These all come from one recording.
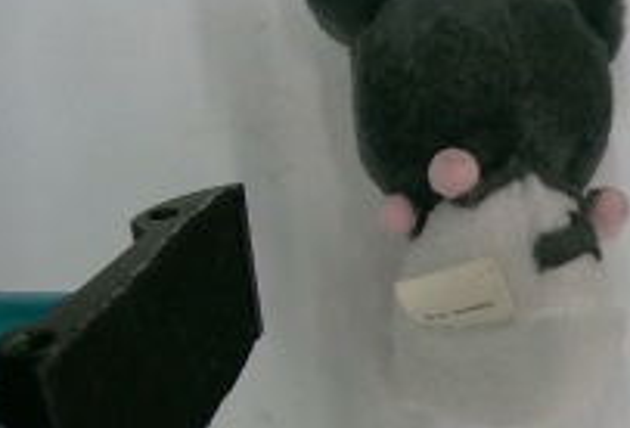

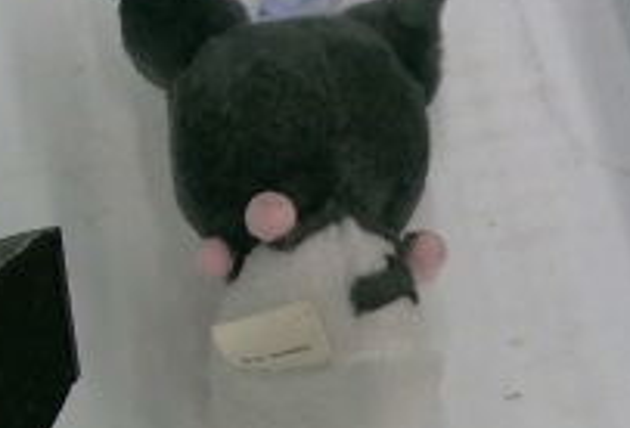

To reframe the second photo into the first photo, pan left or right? left
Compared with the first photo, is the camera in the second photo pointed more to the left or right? right
